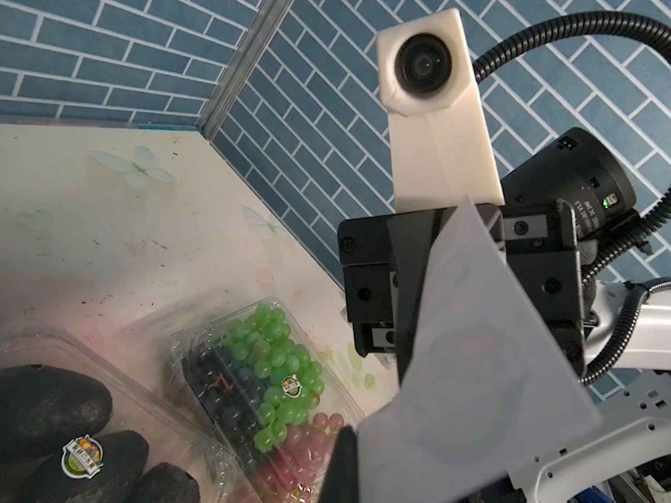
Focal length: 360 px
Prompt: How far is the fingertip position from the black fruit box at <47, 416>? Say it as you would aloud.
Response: Twenty-six centimetres

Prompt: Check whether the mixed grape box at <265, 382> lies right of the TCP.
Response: No

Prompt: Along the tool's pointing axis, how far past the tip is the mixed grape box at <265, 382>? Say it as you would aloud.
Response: Nineteen centimetres

